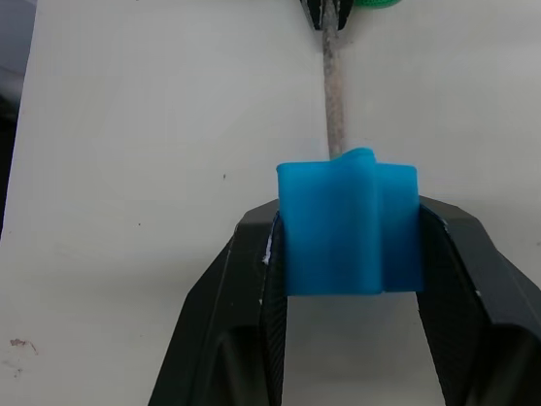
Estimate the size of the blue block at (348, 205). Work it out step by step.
True size ~ 2.9 cm
Edges: (345, 154), (355, 293)
Size in pixels = sqrt((355 - 345)**2 + (293 - 154)**2) = 139 px
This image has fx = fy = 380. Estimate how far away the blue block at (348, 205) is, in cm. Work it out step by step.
Depth = focal length * true size / size in pixels = 380 * 2.9 / 139 = 7.9 cm
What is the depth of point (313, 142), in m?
0.107
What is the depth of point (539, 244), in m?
0.100
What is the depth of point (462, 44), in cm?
11.4
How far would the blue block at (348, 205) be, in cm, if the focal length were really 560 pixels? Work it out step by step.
Depth = focal length * true size / size in pixels = 560 * 2.9 / 139 = 11.7 cm
